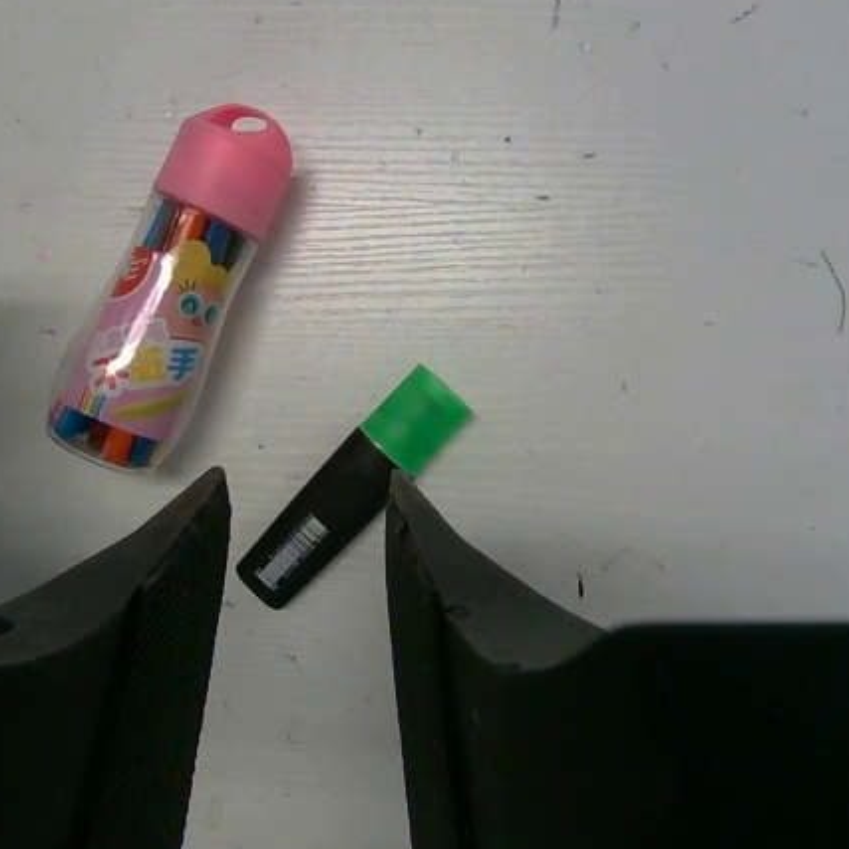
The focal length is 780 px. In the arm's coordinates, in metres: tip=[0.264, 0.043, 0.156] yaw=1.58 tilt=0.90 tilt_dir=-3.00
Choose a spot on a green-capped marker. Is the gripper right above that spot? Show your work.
Green-capped marker: at (424, 414)
Spot straight below the gripper: (380, 449)
Error right in the image ≈ 0.016 m
Error up in the image ≈ 0.013 m
Image right, in the arm's axes = (cos(yaw), sin(yaw)) = (cos(1.58), sin(1.58)) = (-0.009, 1.000)
Image up, in the arm's axes = (-sin(yaw), cos(yaw)) = (-1.000, -0.009)
Move = error right × image right + error up × image up = 0.016 × (-0.009, 1.000) + 0.013 × (-1.000, -0.009) = (-0.013, 0.016) m
Target = tip + move = (0.264, 0.043) + (-0.013, 0.016) = (0.251, 0.059) m
Length of the move = √((-0.013)² + 0.016²) = 0.021 m
Lined up (within 0.02 m)? 0.021 ≥ 0.02, so no
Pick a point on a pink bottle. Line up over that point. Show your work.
Pink bottle: at (132, 370)
Spot straight below the gripper: (380, 449)
Error right in the image ≈ -0.081 m
Error up in the image ≈ 0.027 m
Image right, in the arm's axes = (cos(yaw), sin(yaw)) = (cos(1.58), sin(1.58)) = (-0.009, 1.000)
Image up, in the arm's axes = (-sin(yaw), cos(yaw)) = (-1.000, -0.009)
Move = error right × image right + error up × image up = -0.081 × (-0.009, 1.000) + 0.027 × (-1.000, -0.009) = (-0.026, -0.081) m
Target = tip + move = (0.264, 0.043) + (-0.026, -0.081) = (0.238, -0.038) m
Length of the move = √((-0.026)² + (-0.081)²) = 0.085 m
Lined up before the move (within 0.02 m)? 0.085 ≥ 0.02, so no
